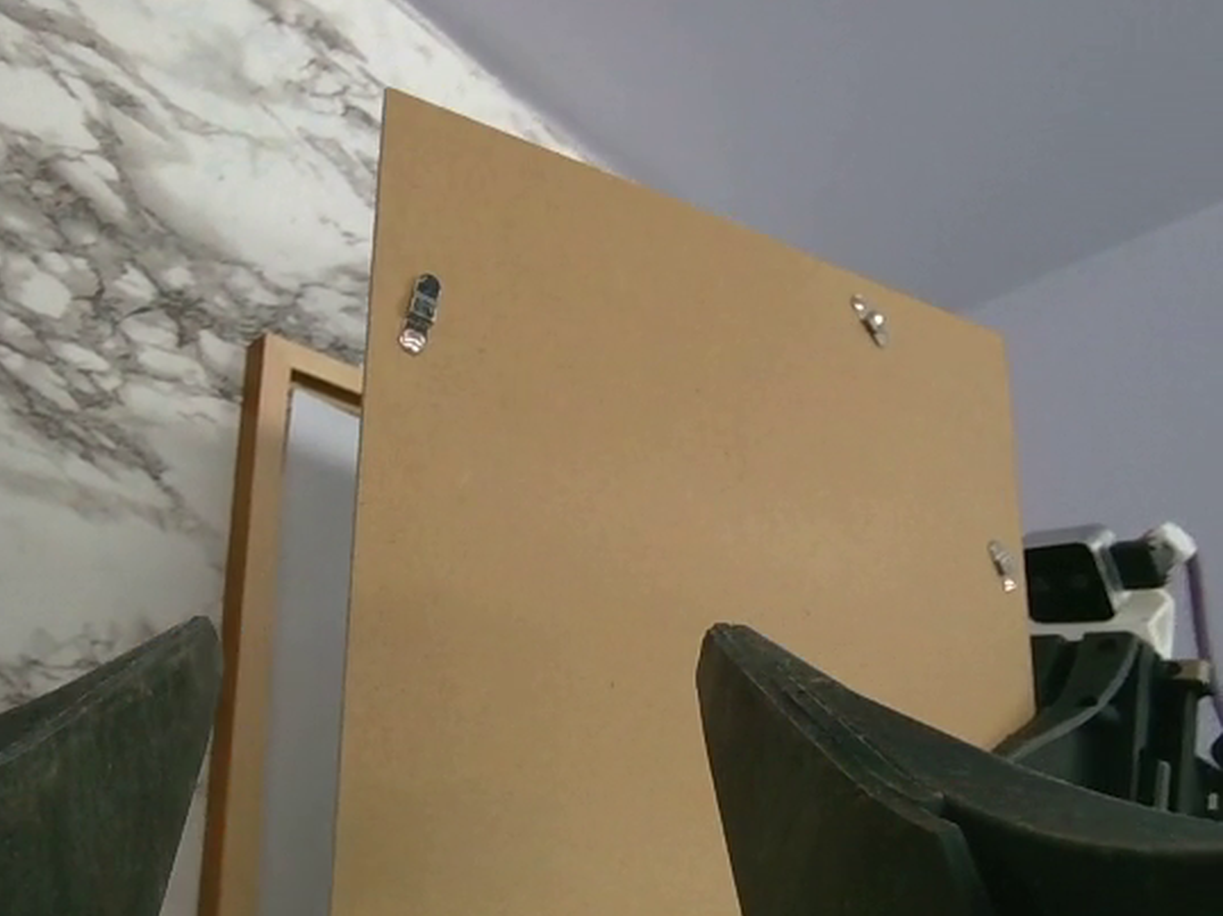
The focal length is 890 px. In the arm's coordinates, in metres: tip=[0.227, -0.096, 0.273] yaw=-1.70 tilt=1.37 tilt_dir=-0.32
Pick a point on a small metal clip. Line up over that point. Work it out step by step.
Small metal clip: at (428, 287)
Spot straight below the gripper: (6, 799)
Gap right in the picture ~ 0.028 m
Gap up in the picture ~ 0.122 m
Picture right, in the arm's axes = (cos(yaw), sin(yaw)) = (cos(-1.70), sin(-1.70)) = (-0.129, -0.992)
Picture up, in the arm's axes = (-sin(yaw), cos(yaw)) = (0.992, -0.129)
Move = gap right * picture right + gap up * picture up = 0.028 * (-0.129, -0.992) + 0.122 * (0.992, -0.129) = (0.117, -0.044) m
Goal = tip + move = (0.227, -0.096) + (0.117, -0.044) = (0.344, -0.140) m
Length of the move = sqrt(0.117**2 + (-0.044)**2) = 0.125 m
Lined up already (within 0.02 m)? 0.125 >= 0.02, so no
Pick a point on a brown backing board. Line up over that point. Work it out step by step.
Brown backing board: at (649, 435)
Spot straight below the gripper: (6, 799)
Gap right in the picture ~ 0.107 m
Gap up in the picture ~ 0.101 m
Picture right, in the arm's axes = (cos(yaw), sin(yaw)) = (cos(-1.70), sin(-1.70)) = (-0.129, -0.992)
Picture up, in the arm's axes = (-sin(yaw), cos(yaw)) = (0.992, -0.129)
Move = gap right * picture right + gap up * picture up = 0.107 * (-0.129, -0.992) + 0.101 * (0.992, -0.129) = (0.086, -0.119) m
Goal = tip + move = (0.227, -0.096) + (0.086, -0.119) = (0.313, -0.215) m
Length of the move = sqrt(0.086**2 + (-0.119)**2) = 0.147 m
Lined up already (within 0.02 m)? 0.147 >= 0.02, so no
